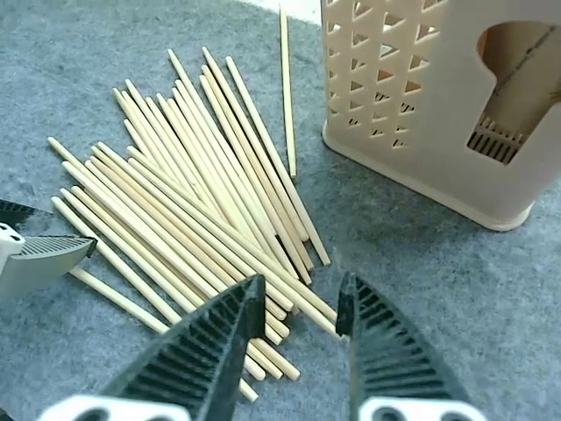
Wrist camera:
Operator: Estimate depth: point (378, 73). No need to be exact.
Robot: Seen from the camera, point (378, 73) lies at a depth of 202 millimeters.
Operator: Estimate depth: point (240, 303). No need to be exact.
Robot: Seen from the camera, point (240, 303) lies at a depth of 114 millimeters.
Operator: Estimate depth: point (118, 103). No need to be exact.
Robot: Seen from the camera, point (118, 103) lies at a depth of 313 millimeters.
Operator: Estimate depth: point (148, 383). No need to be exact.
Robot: Seen from the camera, point (148, 383) lies at a depth of 81 millimeters.
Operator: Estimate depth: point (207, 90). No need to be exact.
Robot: Seen from the camera, point (207, 90) lies at a depth of 309 millimeters.
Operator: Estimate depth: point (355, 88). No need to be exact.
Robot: Seen from the camera, point (355, 88) lies at a depth of 223 millimeters.
